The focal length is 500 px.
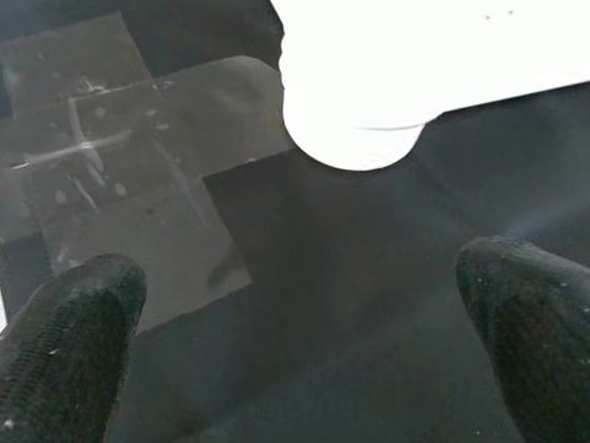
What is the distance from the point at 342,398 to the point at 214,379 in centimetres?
4.4

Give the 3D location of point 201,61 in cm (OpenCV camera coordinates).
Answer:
(-4.6, -7.8, 23.9)

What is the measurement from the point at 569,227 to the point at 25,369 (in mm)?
213

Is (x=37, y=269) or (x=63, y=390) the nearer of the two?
(x=63, y=390)

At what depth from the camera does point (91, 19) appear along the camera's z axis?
248 millimetres

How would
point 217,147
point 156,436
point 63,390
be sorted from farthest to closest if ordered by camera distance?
point 217,147 > point 156,436 > point 63,390

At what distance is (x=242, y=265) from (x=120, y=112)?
3.66 inches

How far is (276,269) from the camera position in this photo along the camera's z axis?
19.3 cm

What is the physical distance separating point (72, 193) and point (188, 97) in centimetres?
6.8

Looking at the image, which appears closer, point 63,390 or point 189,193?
point 63,390

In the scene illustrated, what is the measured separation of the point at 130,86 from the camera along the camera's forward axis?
0.23 meters

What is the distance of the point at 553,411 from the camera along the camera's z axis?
0.07 meters

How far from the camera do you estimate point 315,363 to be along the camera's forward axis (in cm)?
17.6

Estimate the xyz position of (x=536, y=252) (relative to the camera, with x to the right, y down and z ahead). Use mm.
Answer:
(43, 5, 91)

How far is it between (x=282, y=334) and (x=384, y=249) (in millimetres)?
53

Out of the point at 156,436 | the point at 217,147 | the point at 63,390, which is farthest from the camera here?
the point at 217,147

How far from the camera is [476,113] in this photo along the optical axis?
240 millimetres

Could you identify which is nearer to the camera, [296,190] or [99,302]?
[99,302]

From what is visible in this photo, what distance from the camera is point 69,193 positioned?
198mm

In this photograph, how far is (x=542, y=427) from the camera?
0.246 ft

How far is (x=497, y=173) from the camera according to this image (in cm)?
22.4

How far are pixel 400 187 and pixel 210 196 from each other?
0.08 metres

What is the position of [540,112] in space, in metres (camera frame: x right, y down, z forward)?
(0.119, -0.053, 0.245)
